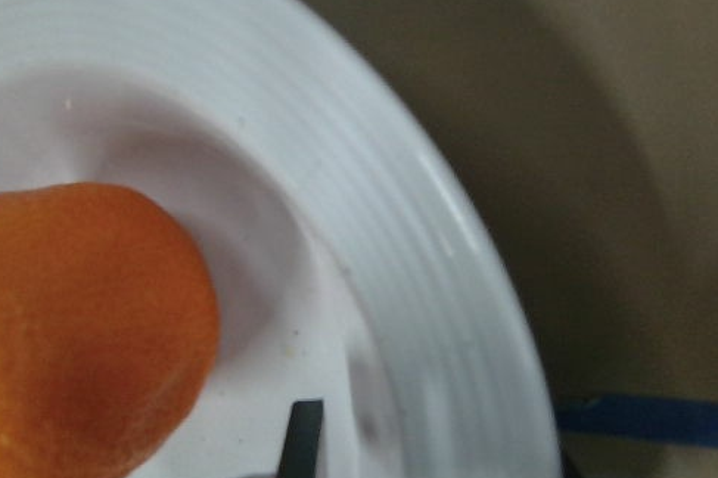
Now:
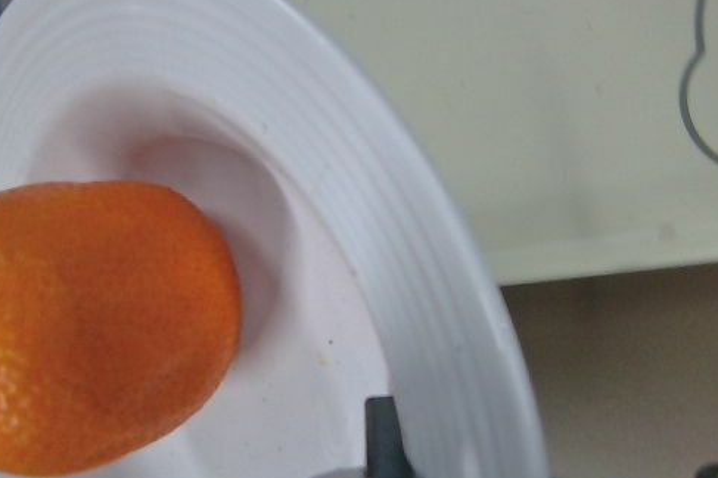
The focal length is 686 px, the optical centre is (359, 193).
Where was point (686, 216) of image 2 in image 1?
out of view
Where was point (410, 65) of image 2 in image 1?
out of view
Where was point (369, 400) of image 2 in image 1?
moved
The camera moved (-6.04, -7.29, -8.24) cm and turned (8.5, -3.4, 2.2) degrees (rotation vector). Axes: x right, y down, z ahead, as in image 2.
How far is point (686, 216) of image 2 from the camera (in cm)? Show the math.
Same point in image 1: out of view, so can't triangulate
Depth ≈ 20.4 cm
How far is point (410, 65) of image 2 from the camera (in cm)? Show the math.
Same point in image 1: out of view, so can't triangulate
Depth ≈ 24.2 cm
